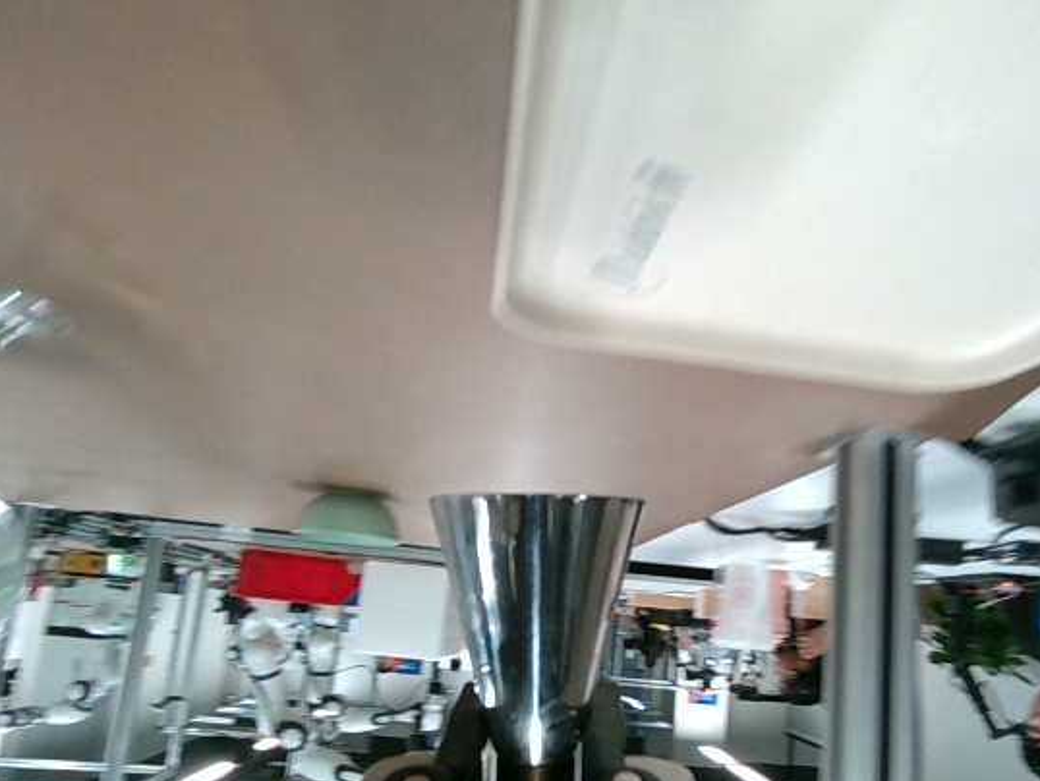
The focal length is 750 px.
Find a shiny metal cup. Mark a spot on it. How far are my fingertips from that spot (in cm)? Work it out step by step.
Where the fingertips would meet: pixel (538, 755), depth ≈ 16.4 cm
Shiny metal cup: pixel (534, 561), depth ≈ 13.0 cm
Ahead = object depth − fingertip depth = 13.0 − 16.4 = -3.4 cm
Right of the fingertips ≈ 0.1 cm
Down from the fingertips ≈ -4.7 cm
Distance = √(ahead² + right² + down²) = √((-3.4)² + 0.1² + (-4.7)²) = 5.8 cm
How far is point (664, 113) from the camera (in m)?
0.194
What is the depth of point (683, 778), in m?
0.124
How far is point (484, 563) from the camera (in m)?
0.132
